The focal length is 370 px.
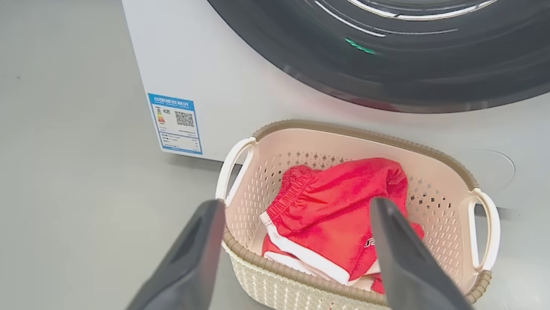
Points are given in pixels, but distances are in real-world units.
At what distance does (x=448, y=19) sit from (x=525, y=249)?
36.4cm

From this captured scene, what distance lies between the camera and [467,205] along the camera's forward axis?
0.39m

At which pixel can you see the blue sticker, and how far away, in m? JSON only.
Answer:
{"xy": [175, 123], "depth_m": 0.533}

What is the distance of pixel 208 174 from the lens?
583 mm

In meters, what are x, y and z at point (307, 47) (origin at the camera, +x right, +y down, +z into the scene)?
(0.033, -0.105, 0.371)

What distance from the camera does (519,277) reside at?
1.554 feet

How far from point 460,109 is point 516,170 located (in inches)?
6.20

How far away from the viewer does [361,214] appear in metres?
0.42

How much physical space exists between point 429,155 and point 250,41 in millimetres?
244

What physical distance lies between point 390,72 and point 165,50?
26.1 centimetres

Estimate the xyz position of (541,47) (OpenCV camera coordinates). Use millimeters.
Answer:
(240, -97, 323)

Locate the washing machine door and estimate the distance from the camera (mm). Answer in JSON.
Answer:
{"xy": [451, 52], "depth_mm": 347}

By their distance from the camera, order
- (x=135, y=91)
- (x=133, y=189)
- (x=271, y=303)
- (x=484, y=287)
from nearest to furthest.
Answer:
(x=484, y=287)
(x=271, y=303)
(x=133, y=189)
(x=135, y=91)

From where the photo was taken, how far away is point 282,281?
1.129ft

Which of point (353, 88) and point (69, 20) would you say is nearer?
point (353, 88)

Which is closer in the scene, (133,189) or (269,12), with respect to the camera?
(269,12)

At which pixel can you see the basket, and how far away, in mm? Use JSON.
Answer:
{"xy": [291, 293], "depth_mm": 364}

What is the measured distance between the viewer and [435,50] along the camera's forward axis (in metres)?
0.35

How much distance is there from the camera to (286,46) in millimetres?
374

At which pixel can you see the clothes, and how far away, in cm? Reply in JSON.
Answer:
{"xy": [328, 212], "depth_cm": 42.8}

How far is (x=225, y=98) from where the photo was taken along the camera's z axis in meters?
0.48
